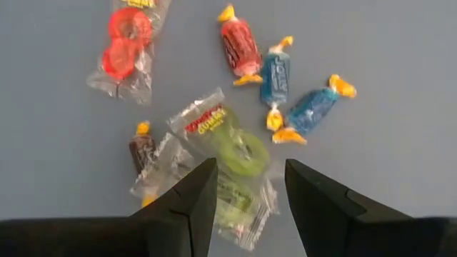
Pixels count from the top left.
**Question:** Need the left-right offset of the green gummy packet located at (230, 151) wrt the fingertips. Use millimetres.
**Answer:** 11mm to the left

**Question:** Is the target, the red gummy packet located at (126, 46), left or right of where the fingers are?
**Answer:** left

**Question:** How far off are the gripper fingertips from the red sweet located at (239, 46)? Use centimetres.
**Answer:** 7.6cm

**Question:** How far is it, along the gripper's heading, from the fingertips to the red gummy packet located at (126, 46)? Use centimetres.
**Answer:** 5.4cm

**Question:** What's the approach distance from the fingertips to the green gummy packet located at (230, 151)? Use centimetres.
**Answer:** 2.6cm

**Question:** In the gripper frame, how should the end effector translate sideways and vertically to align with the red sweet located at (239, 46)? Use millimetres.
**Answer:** 5mm to the left; 54mm up

